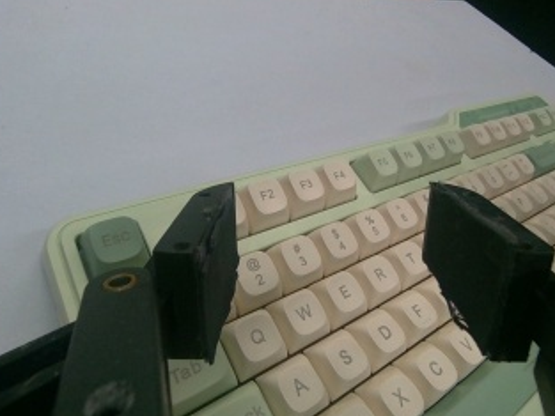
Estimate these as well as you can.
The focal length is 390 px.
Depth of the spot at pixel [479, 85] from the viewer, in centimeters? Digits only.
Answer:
36.3
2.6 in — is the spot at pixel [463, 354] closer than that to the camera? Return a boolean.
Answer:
false
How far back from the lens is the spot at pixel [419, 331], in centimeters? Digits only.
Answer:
13.9
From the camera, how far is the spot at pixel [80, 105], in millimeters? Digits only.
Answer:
208
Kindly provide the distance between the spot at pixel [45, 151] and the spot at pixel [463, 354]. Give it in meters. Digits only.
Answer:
0.199
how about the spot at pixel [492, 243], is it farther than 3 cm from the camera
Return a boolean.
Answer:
true
